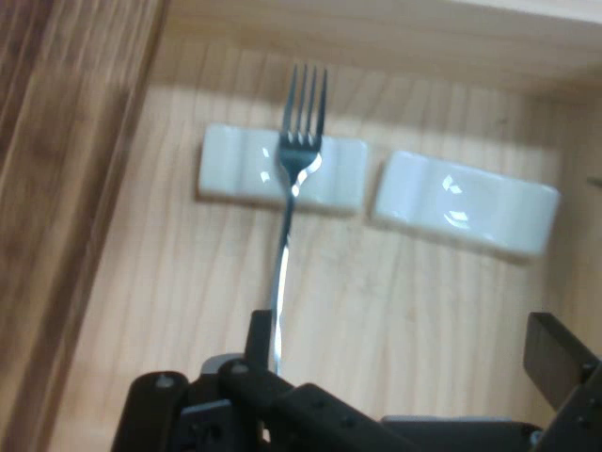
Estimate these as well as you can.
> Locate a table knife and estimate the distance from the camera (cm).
no table knife in view
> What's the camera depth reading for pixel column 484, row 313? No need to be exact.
roughly 36 cm
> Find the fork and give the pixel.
column 287, row 227
